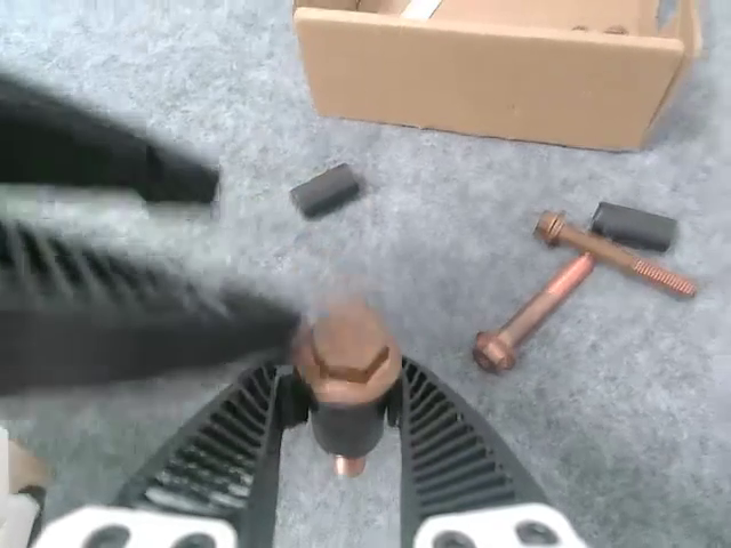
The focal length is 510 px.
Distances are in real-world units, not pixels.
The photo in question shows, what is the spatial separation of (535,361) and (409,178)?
0.397 feet

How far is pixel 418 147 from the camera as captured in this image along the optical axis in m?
0.30

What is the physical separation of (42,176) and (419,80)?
0.693 feet

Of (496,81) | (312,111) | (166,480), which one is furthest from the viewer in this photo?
(312,111)

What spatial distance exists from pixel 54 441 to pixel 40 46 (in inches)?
12.06

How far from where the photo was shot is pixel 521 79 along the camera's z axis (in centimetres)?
25.8

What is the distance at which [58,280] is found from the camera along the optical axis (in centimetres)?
7.8

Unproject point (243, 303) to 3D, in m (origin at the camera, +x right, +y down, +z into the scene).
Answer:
(-0.028, 0.006, 0.107)

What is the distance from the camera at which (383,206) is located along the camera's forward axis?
0.921ft

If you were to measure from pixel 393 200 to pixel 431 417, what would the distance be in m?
0.19

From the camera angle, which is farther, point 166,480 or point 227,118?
point 227,118

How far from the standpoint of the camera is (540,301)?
0.773ft

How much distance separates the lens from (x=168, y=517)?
74 millimetres

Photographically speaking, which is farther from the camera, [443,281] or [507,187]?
[507,187]

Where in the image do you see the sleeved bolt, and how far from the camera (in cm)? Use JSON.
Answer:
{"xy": [345, 363], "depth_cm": 10.8}

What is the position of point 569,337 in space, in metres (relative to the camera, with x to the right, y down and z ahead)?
(0.088, 0.029, 0.236)

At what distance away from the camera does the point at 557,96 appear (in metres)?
0.26

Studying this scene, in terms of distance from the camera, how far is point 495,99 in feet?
0.90
